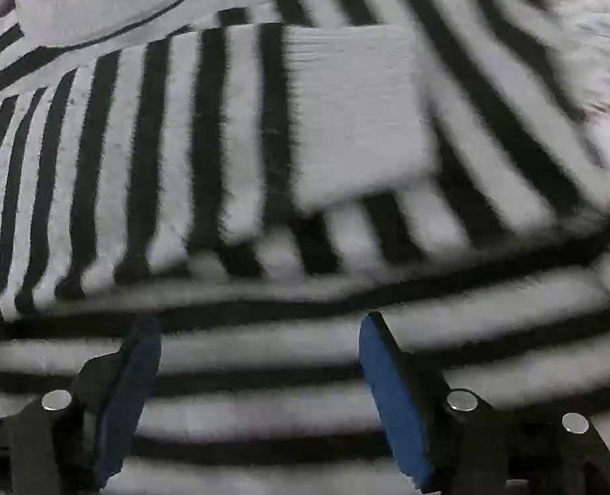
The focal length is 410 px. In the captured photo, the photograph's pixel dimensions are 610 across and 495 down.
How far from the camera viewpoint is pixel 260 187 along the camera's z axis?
0.153 metres

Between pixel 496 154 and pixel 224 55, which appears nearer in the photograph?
pixel 496 154

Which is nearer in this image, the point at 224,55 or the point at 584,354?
the point at 584,354

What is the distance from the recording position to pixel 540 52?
138mm

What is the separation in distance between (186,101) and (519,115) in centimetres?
14.2

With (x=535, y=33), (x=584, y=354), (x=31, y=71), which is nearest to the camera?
(x=584, y=354)

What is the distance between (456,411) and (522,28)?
15.7cm

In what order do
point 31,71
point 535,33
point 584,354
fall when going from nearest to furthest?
point 584,354
point 535,33
point 31,71

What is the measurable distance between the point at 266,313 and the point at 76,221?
9.5 cm

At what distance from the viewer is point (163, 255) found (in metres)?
0.150

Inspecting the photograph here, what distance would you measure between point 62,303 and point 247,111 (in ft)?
0.379

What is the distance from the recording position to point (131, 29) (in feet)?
0.606

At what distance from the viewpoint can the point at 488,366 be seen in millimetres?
124

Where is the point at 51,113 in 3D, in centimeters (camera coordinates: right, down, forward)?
(-13.7, -7.1, 18.3)

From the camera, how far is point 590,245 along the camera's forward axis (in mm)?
122

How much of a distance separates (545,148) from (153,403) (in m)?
0.173

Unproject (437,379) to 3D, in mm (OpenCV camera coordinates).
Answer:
(31, 30, 88)

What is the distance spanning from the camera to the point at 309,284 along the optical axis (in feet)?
0.475

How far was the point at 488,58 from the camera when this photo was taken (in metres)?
0.145

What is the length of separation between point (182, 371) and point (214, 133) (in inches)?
3.83

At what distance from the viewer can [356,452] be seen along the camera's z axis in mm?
122

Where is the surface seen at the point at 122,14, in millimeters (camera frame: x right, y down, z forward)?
(-98, -128, 183)

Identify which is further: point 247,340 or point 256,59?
point 256,59
